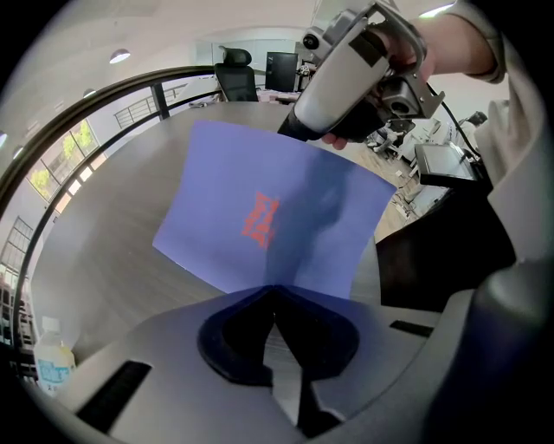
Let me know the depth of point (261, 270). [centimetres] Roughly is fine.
The depth is 11 cm.

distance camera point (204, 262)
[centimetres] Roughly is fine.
Roughly 12 cm.

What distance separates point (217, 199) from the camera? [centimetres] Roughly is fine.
That's 12 cm.

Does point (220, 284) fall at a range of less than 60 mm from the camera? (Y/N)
N

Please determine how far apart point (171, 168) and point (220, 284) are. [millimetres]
Somewhere around 231 mm.

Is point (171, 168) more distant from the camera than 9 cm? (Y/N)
Y

